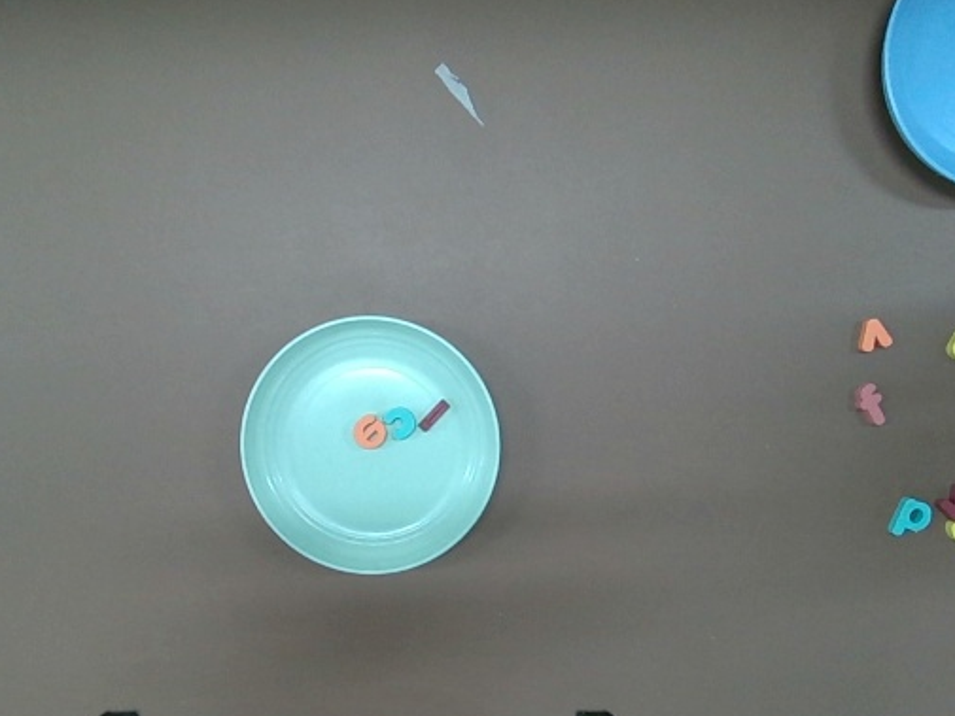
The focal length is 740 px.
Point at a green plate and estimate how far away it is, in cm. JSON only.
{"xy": [364, 541], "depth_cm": 57.9}
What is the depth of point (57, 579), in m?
0.600
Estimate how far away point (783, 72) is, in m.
0.542
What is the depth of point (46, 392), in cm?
58.1
